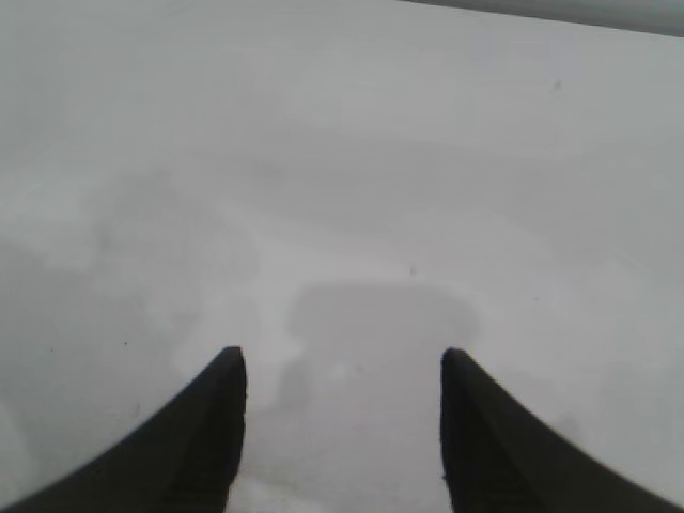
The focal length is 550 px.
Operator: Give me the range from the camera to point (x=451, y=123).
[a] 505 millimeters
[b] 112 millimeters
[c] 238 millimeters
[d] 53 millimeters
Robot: [c]
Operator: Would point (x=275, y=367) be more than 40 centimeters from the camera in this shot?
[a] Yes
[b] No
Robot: [b]
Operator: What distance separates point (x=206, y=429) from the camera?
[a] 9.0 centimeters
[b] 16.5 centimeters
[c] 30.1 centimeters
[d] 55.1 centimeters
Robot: [a]
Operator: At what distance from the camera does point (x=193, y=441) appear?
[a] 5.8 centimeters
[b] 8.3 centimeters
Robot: [b]
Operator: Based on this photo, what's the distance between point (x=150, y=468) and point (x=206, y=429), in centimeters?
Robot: 1.6 centimeters
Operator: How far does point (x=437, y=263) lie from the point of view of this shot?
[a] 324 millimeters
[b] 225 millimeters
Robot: [b]
